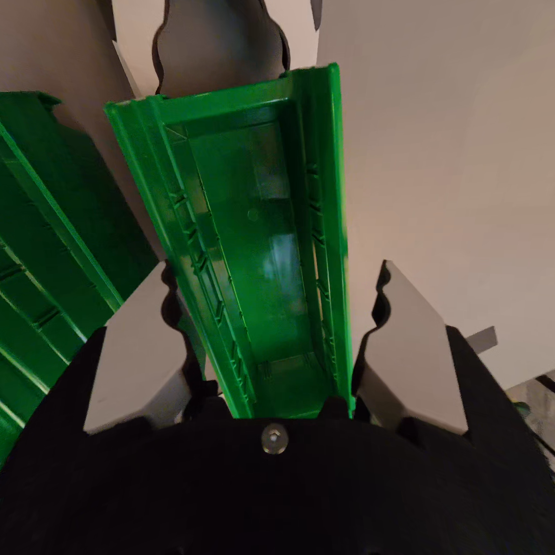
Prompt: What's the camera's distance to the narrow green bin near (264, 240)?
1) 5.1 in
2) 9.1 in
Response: 2

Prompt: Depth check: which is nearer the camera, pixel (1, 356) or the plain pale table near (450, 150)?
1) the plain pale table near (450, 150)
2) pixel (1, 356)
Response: 2

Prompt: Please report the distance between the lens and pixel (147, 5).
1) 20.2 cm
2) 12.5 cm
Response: 2

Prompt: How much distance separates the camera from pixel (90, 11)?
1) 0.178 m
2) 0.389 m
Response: 1

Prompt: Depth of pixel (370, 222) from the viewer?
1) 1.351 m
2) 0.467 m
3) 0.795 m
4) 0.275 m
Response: 4

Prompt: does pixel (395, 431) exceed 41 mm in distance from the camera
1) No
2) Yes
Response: 2

